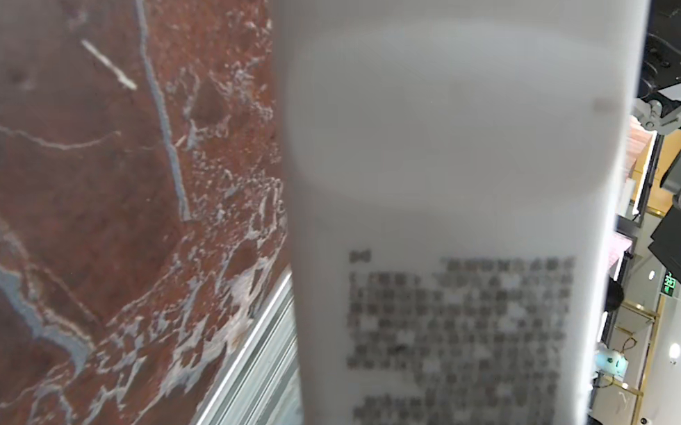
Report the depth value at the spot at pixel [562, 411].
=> Approx. 69 millimeters.
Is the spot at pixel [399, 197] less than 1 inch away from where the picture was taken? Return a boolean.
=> False
